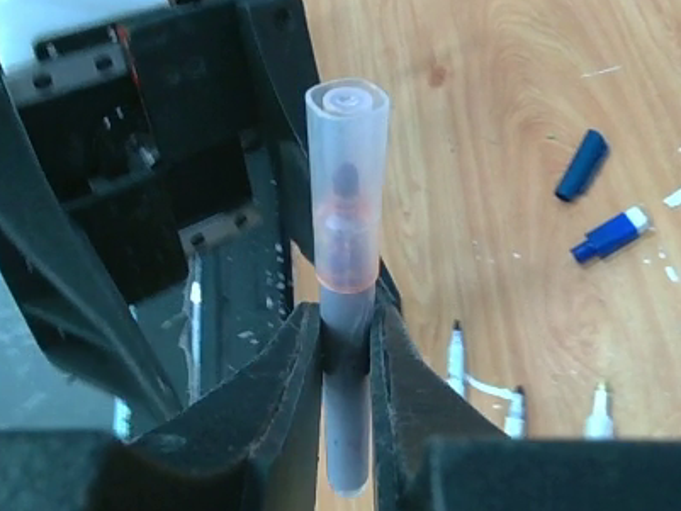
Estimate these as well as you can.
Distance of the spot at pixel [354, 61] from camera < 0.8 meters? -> yes
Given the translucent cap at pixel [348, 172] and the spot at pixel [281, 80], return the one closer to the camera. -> the translucent cap at pixel [348, 172]
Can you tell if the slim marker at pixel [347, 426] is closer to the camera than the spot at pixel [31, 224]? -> yes
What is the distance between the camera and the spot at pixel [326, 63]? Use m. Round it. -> approx. 0.49 meters
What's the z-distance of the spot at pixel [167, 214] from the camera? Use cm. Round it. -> approx. 25 centimeters
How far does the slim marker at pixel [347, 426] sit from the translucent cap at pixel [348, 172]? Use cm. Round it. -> approx. 7 centimeters
